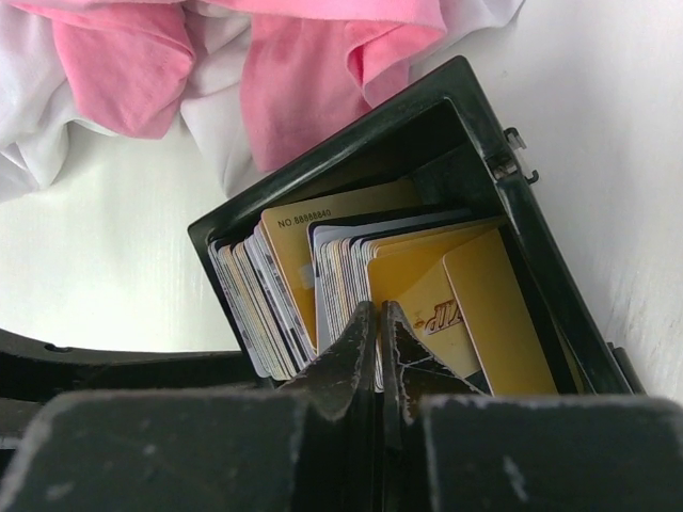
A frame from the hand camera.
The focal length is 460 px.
Estimate depth: point (355, 257). [inches] Answer in a sentence.
Answer:
From the viewpoint of this photo, point (355, 257) is 6.0 inches away.
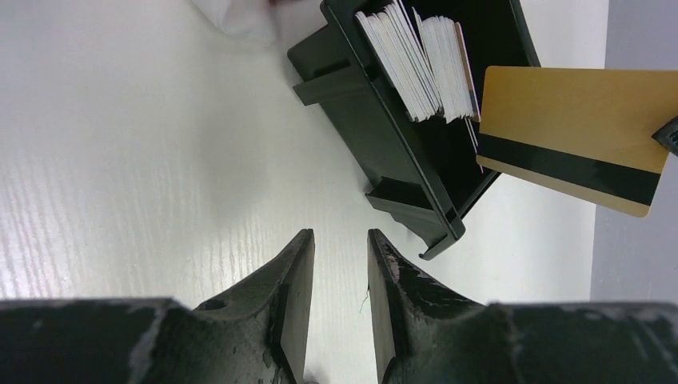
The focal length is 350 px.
Estimate depth: point (337, 142). [inches] Answer in a sentence.
Answer:
From the viewpoint of this photo, point (337, 142) is 9.1 inches away.
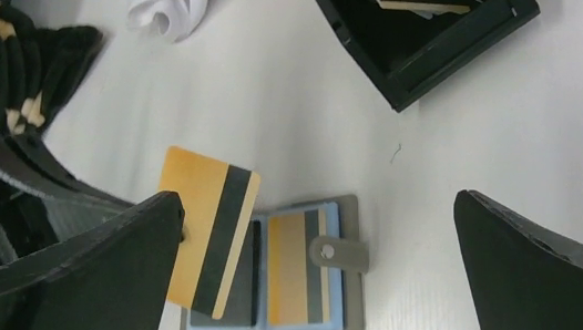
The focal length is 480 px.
Estimate depth: point (445, 6). [inches] Answer in a sentence.
Answer:
From the viewpoint of this photo, point (445, 6) is 13.9 inches away.
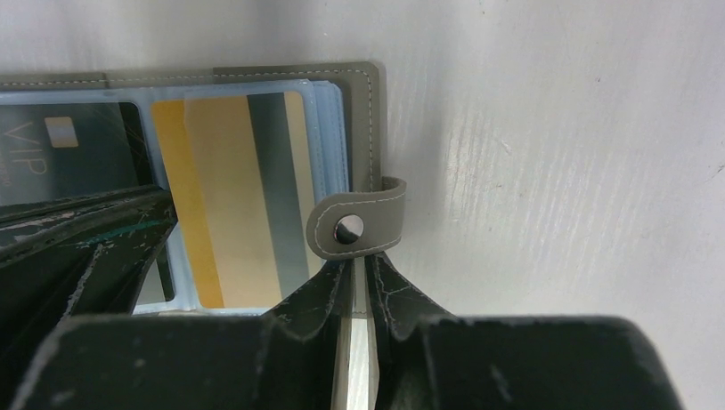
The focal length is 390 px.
Estimate depth: point (533, 120). [inches] Answer in a sentence.
Answer:
From the viewpoint of this photo, point (533, 120) is 5.5 inches away.
